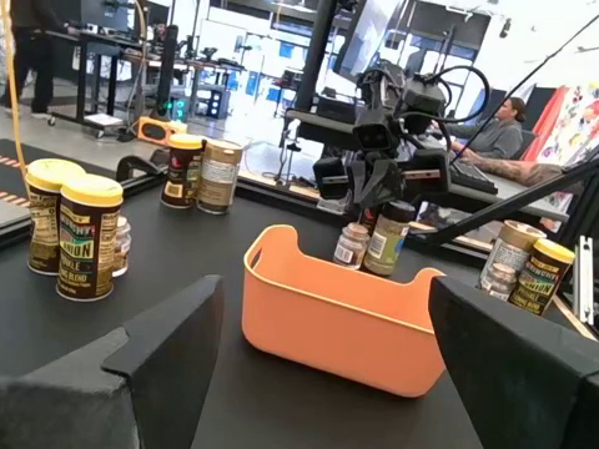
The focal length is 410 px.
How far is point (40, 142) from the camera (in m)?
3.524
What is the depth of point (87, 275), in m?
0.365
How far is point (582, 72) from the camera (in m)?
3.967
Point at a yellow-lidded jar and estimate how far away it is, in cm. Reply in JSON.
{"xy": [91, 192], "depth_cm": 34.2}
